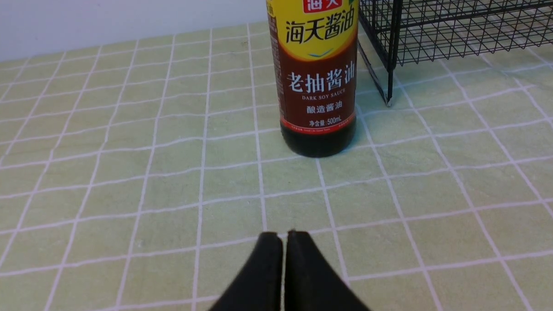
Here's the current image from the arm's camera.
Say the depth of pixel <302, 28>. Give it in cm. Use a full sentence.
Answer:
Along the camera's viewing axis, pixel <302, 28> is 26.5 centimetres out.
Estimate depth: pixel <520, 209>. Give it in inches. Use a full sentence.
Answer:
Along the camera's viewing axis, pixel <520, 209> is 11.1 inches out.
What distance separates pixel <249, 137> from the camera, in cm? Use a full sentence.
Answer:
Along the camera's viewing axis, pixel <249, 137> is 37.1 centimetres out.
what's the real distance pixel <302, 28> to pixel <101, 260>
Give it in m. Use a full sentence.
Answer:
As the crow flies, pixel <302, 28> to pixel <101, 260> is 0.208 metres.
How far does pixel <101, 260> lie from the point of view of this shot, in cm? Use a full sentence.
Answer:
Pixel <101, 260> lies at roughly 28.8 centimetres from the camera.
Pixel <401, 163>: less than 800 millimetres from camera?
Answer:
Yes.
